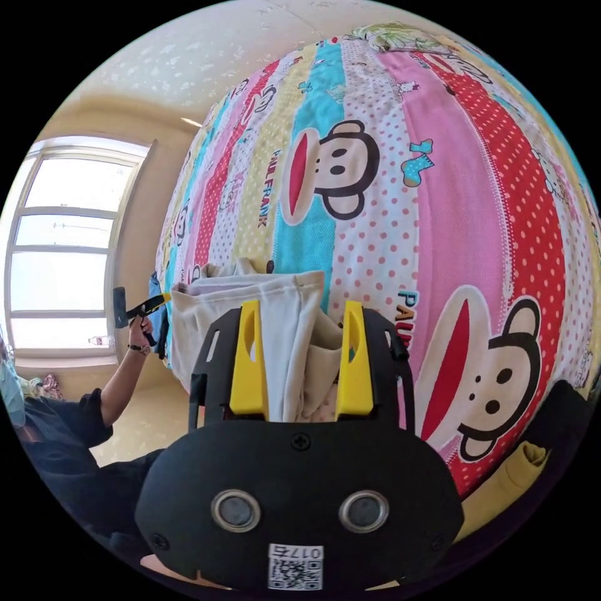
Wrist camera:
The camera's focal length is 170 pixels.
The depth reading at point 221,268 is 0.368 m.
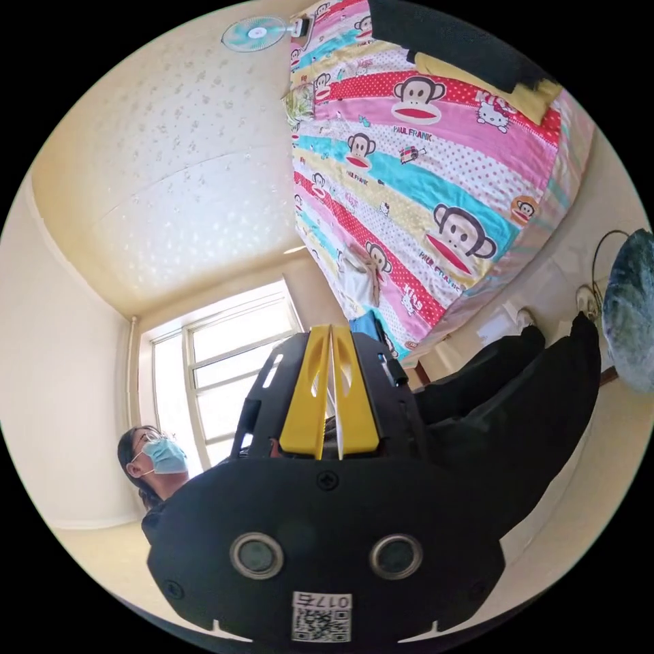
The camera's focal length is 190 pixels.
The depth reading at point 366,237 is 0.826 m.
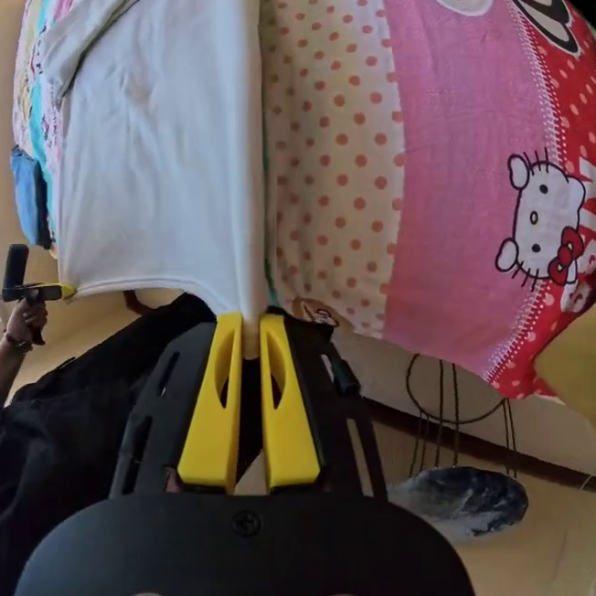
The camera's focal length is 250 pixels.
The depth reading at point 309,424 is 0.071 m.
